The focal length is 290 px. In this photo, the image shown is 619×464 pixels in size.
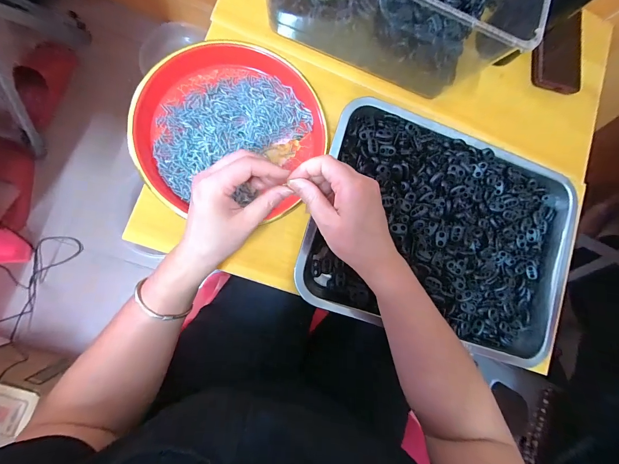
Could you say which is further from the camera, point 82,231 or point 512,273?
point 82,231

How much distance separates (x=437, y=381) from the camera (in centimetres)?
27.5

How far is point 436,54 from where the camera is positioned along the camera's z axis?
38.6cm

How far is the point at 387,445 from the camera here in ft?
1.080

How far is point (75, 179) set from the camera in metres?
0.789

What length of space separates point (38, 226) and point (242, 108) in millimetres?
773

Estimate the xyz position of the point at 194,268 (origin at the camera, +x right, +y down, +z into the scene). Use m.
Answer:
(-0.102, 0.032, 0.261)

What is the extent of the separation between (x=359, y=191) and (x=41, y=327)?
933mm

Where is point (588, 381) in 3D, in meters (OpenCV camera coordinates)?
(0.675, 0.362, 0.713)

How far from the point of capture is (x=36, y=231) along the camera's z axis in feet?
2.561

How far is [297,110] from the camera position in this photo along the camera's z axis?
38.7cm

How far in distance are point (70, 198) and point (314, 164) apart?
2.724 feet

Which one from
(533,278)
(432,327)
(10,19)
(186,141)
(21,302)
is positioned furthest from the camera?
(10,19)

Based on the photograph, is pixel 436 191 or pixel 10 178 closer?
pixel 436 191

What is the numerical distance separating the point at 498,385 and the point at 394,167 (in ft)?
2.993

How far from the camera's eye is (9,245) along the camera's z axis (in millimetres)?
732

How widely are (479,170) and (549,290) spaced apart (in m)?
0.203

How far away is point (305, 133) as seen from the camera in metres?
0.387

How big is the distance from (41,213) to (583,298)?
149.6cm

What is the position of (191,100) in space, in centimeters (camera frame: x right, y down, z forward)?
(-14.6, -16.2, 36.4)

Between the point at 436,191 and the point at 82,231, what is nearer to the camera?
the point at 436,191

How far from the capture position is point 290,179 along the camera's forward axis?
0.268m

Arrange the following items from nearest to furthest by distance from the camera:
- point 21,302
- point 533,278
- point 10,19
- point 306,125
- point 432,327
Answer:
1. point 432,327
2. point 306,125
3. point 533,278
4. point 21,302
5. point 10,19
